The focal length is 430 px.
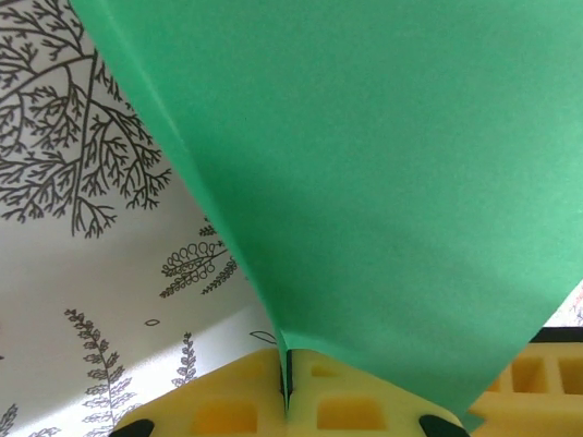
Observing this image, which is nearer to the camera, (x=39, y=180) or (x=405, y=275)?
(x=39, y=180)

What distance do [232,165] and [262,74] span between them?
0.061 feet

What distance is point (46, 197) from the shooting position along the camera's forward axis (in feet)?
0.249

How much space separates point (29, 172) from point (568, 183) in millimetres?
104

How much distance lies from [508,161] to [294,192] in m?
0.044

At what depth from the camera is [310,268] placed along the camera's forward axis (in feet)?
0.318

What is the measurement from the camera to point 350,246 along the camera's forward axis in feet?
0.311

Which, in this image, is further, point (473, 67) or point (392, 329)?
point (392, 329)

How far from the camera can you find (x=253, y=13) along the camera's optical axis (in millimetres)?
75

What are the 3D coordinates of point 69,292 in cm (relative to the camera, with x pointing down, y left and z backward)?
(1.5, 4.4, -8.3)

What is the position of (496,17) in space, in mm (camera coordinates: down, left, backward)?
(-37, -37, -78)

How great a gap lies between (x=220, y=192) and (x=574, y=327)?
0.334 feet

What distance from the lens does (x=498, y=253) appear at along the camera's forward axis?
95 mm

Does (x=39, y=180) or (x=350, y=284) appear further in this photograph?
(x=350, y=284)

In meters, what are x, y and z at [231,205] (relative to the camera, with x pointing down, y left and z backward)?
(-0.003, 0.013, -0.090)

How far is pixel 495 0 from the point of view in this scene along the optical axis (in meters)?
0.077

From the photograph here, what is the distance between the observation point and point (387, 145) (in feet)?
0.283

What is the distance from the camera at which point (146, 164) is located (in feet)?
0.281

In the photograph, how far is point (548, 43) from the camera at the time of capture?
0.259 feet

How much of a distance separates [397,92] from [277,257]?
4.3 centimetres
